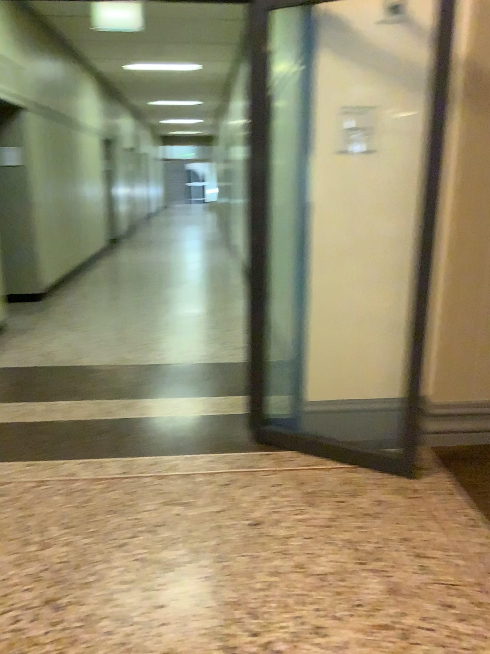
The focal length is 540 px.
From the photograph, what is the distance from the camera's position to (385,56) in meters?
2.71

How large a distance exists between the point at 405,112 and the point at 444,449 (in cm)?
183

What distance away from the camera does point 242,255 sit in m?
2.92

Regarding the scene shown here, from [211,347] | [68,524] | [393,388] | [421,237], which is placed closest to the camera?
[68,524]

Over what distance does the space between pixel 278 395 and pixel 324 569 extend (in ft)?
3.79

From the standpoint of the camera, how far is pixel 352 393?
3.16m

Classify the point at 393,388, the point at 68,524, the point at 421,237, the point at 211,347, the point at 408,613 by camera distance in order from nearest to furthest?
the point at 408,613 → the point at 68,524 → the point at 421,237 → the point at 393,388 → the point at 211,347

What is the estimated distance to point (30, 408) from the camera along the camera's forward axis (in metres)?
3.50

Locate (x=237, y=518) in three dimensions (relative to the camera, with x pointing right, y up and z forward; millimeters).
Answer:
(-29, -877, 2396)

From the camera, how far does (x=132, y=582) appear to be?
6.63ft

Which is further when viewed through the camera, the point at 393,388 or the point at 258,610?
the point at 393,388

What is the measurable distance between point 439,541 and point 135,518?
130 centimetres

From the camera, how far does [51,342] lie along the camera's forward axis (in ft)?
16.2

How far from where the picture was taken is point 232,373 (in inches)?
163

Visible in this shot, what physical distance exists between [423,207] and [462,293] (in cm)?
68

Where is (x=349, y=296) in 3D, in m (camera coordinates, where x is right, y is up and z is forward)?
(0.59, 0.13, 3.01)

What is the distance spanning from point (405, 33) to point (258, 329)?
166cm

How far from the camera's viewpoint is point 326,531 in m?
2.31

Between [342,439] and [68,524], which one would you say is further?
[342,439]

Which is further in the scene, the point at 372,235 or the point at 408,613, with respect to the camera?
the point at 372,235

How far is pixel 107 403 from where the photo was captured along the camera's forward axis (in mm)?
3609

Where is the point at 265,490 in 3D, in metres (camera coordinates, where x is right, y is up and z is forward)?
(0.10, -0.82, 2.62)

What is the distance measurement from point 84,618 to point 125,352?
116 inches
